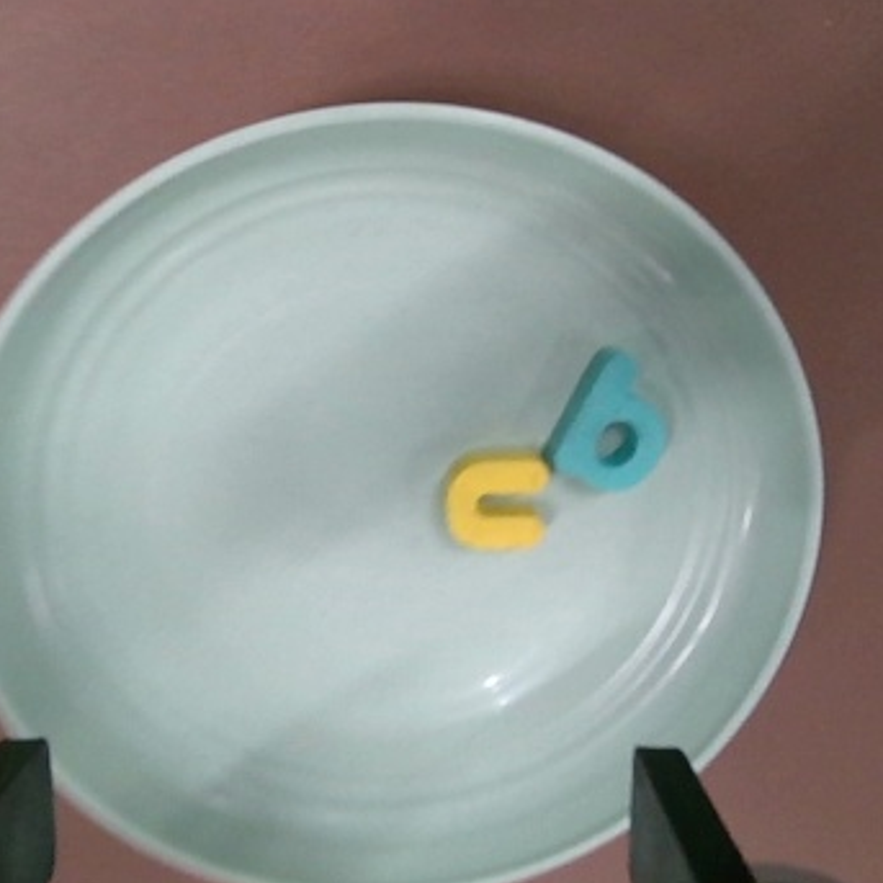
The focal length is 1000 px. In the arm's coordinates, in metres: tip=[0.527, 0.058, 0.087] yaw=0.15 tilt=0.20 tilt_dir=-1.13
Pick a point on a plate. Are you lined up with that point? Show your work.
Plate: at (310, 696)
Spot straight below the gripper: (347, 539)
Offset right in the image ≈ -0.012 m
Offset up in the image ≈ -0.045 m
Image right, in the arm's axes = (cos(yaw), sin(yaw)) = (cos(0.15), sin(0.15)) = (0.989, 0.149)
Image up, in the arm's axes = (-sin(yaw), cos(yaw)) = (-0.149, 0.989)
Move = offset right × image right + offset up × image up = -0.012 × (0.989, 0.149) + (-0.045) × (-0.149, 0.989) = (-0.005, -0.046) m
Goal = tip + move = (0.527, 0.058) + (-0.005, -0.046) = (0.522, 0.012) m
Distance to move = √((-0.005)² + (-0.046)²) = 0.046 m
Lined up (within 0.02 m)? 0.046 ≥ 0.02, so no
